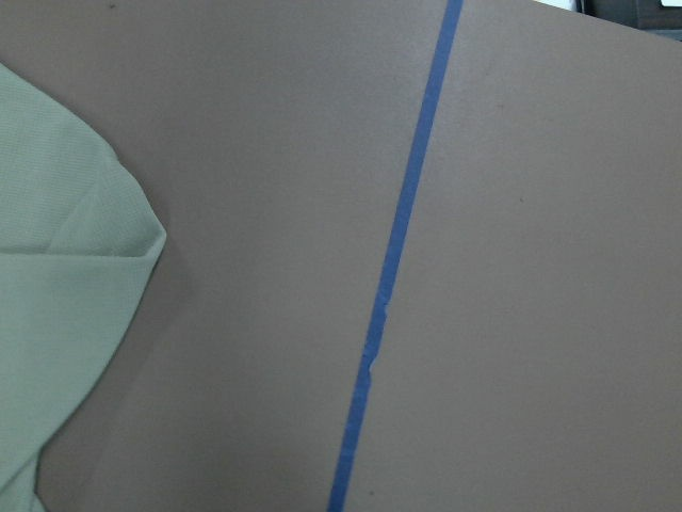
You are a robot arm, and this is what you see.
1. What is the distance between the camera and the spot at [627, 449]?
Roughly 13.1in.
2. What's the range from the camera to the spot at [536, 446]?
12.9in from the camera.
3. What's the camera depth reading for the spot at [102, 35]?
12.5in, roughly.
